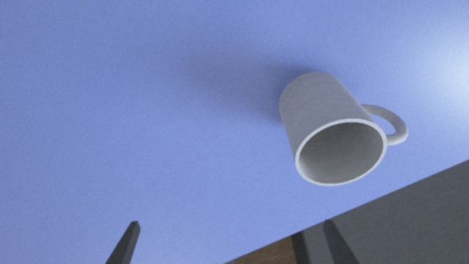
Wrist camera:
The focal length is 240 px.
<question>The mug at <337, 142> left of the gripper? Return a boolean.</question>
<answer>False</answer>
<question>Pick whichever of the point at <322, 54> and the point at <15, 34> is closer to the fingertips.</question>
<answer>point at <322, 54></answer>
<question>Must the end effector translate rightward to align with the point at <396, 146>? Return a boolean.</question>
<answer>True</answer>
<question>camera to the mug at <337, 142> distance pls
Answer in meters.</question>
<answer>0.266</answer>
